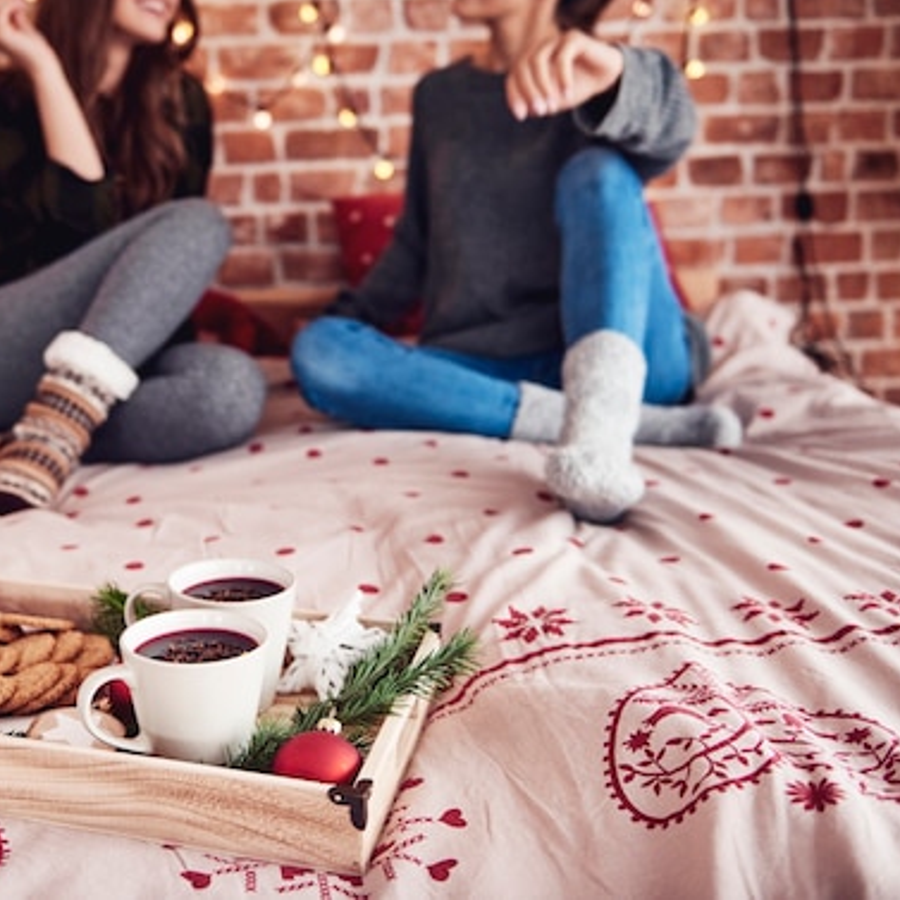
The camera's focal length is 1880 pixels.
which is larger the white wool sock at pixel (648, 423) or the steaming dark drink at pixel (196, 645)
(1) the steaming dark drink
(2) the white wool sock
2
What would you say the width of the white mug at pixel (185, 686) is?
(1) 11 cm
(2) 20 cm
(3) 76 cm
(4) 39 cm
1
